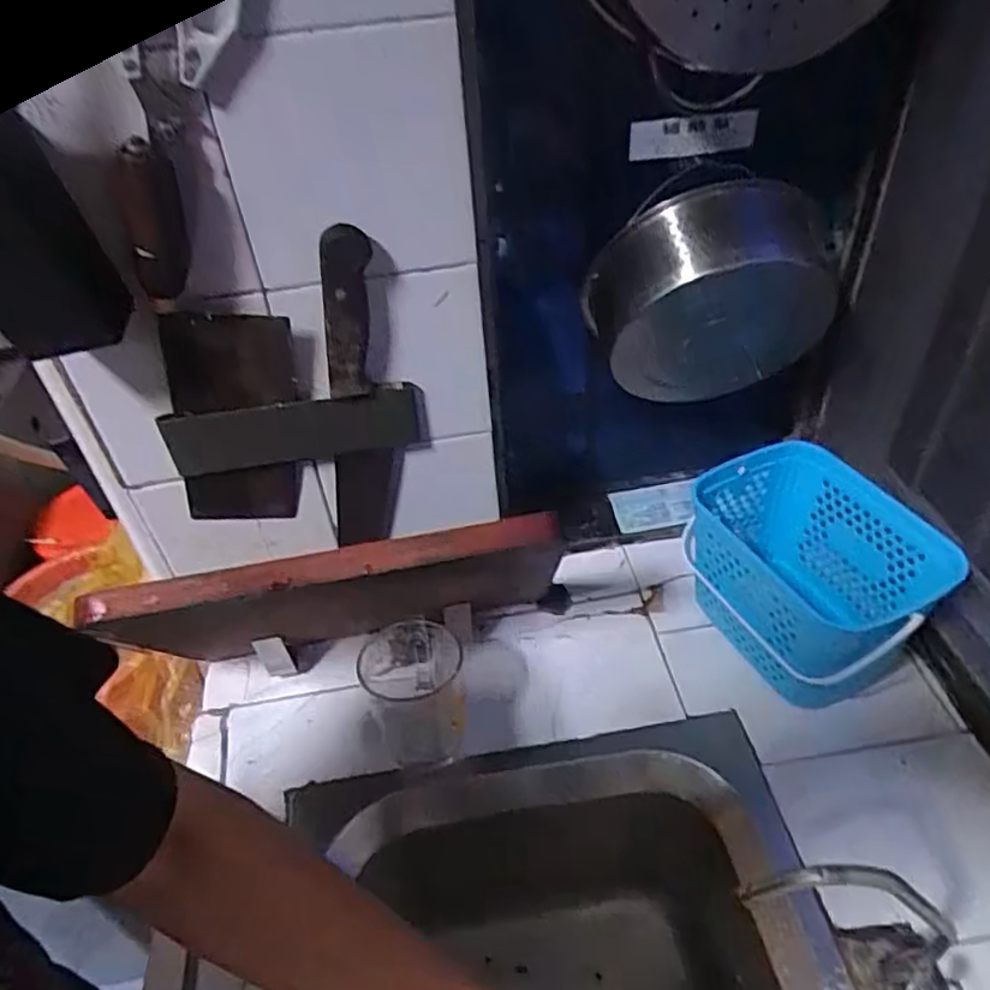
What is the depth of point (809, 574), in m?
0.592
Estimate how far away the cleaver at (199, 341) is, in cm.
53.3
